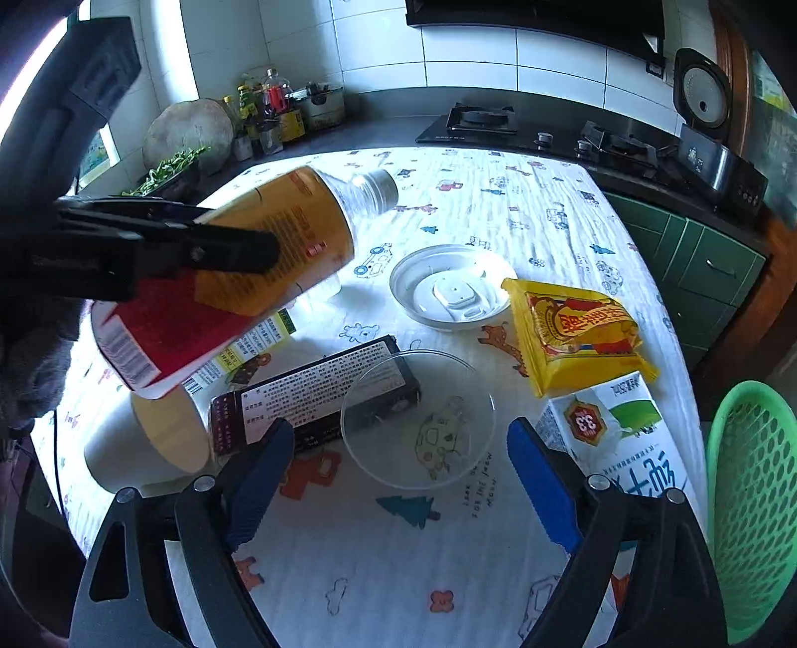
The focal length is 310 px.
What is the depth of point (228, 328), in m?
0.125
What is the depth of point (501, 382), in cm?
18.1
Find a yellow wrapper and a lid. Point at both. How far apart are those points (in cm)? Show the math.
Yellow wrapper: at (577, 336), depth ≈ 15.2 cm
Lid: at (419, 414), depth ≈ 17.3 cm
Offset in the image plane ≈ 9.9 cm
Depth offset = 17.3 − 15.2 = 2.1 cm
Straight-line distance = √(offset in the image plane² + depth offset²) = √(9.9² + 2.1²) = 10.1 cm
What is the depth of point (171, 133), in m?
0.597
